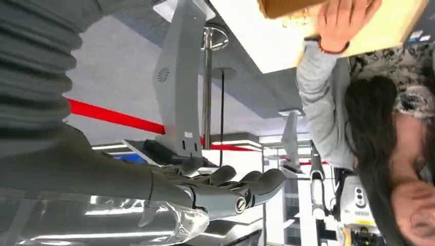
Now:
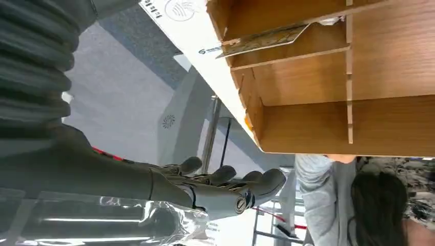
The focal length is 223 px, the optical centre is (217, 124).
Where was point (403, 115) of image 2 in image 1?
out of view
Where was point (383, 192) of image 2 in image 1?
[376, 92]
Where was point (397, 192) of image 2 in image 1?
[387, 90]
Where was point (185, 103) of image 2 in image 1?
[175, 53]
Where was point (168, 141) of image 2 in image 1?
[166, 94]
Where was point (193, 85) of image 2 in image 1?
[180, 34]
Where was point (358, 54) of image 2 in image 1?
out of view
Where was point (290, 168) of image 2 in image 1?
[287, 112]
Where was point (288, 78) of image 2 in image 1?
out of view
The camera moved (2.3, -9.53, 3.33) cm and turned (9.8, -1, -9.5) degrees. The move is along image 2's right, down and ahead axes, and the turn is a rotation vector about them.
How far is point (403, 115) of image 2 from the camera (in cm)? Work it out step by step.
Same point in image 1: out of view, so can't triangulate
Estimated depth: about 21.6 cm
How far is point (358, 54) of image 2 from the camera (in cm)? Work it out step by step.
Same point in image 1: out of view, so can't triangulate
Estimated depth: about 20.7 cm
